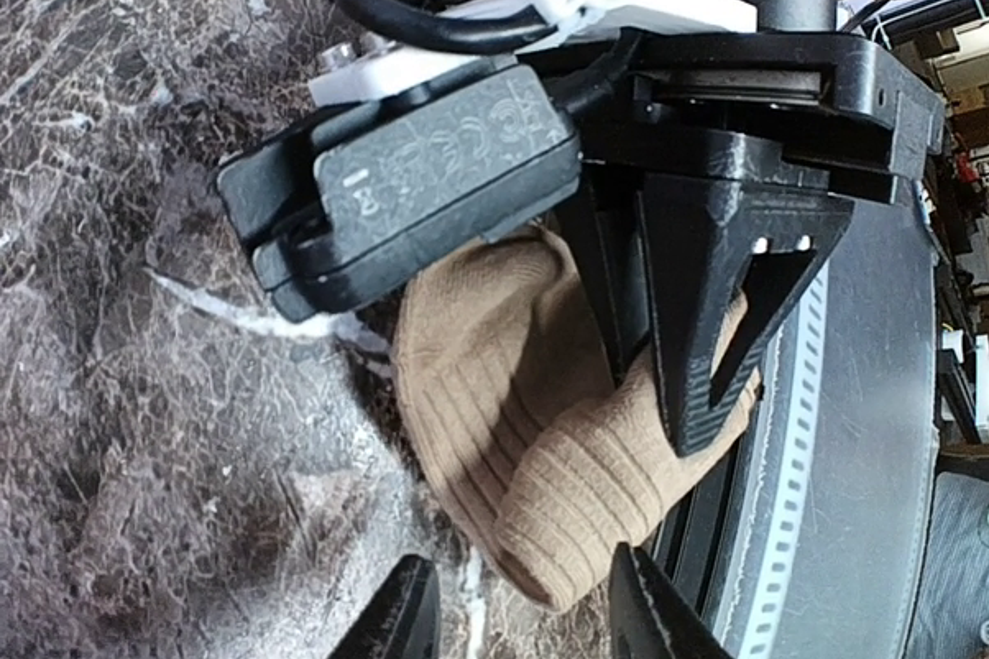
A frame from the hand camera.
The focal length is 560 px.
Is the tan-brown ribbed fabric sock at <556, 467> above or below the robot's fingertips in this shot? above
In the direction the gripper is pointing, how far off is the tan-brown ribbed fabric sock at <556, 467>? roughly 3.7 cm
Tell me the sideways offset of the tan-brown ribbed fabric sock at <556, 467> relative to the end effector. right: 0.8 cm
